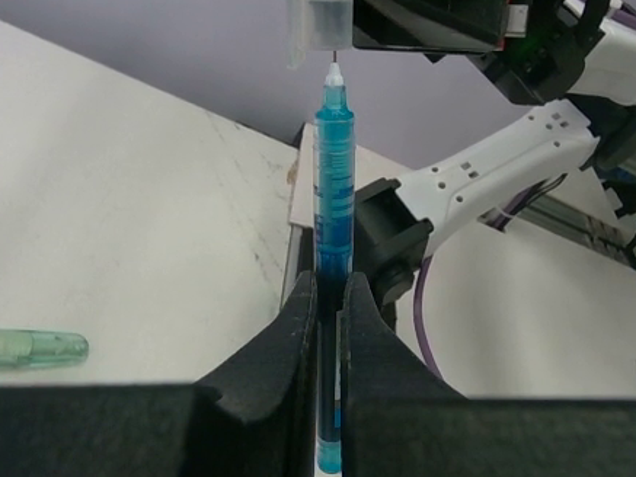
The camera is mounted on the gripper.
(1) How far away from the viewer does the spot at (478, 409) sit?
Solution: Depth: 3.4 centimetres.
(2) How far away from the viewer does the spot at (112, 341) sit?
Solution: Depth: 44.8 centimetres.
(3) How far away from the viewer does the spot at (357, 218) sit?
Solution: Depth: 45.3 centimetres.
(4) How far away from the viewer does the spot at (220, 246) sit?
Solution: Depth: 56.1 centimetres.
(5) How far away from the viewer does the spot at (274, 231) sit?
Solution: Depth: 60.6 centimetres.
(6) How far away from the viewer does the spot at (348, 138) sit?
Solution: Depth: 12.7 centimetres.
